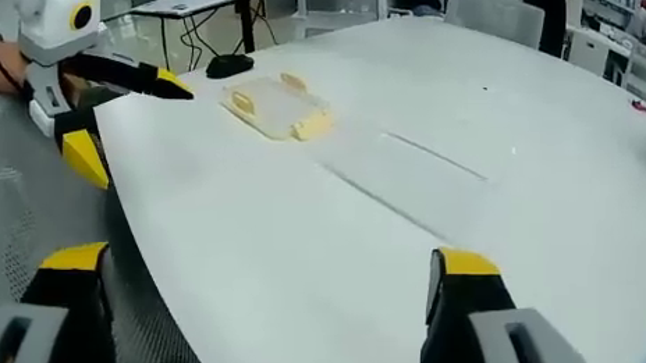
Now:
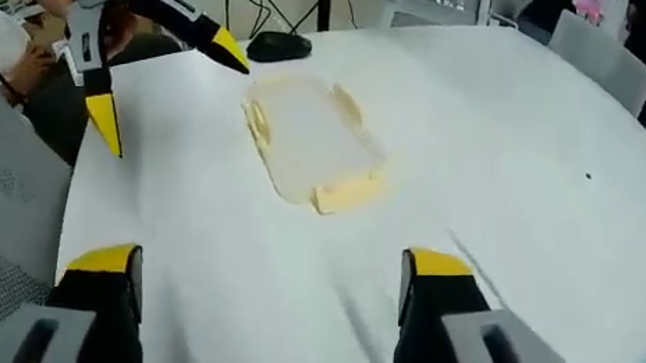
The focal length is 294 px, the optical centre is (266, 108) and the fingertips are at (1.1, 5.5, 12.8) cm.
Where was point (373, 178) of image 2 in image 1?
[326, 114]
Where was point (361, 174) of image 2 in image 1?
[317, 113]
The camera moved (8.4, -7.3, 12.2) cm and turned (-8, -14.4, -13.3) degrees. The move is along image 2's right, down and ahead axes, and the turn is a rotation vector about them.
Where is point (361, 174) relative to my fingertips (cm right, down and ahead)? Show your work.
In image 1: (317, 113)
Lens distortion: small
Without the rotation = (317, 113) rotated by (8, 14.4, 13.3) degrees = (400, 92)
Parallax in y = 92 - 174 = -82 px
Pixels from centre = 92 - 108 = -16 px
Depth = (focal length * move down - pixels from centre * move ahead) / parallax = (294 * (-7.3) - (-16) * 12.2) / (-82) = (-2146.2 - (-195.2)) / (-82) = -1951 / (-82) = 23.8 cm
Right of the camera ≈ 8.2 cm
Down from the camera ≈ 5.8 cm
From the fingertips = (right, down, depth) - fingertips = (8.2, 5.8, 23.8) - (1.1, 5.5, 12.8) = (7.1, 0.3, 11.0) cm
Is that point where the fingertips would close? no
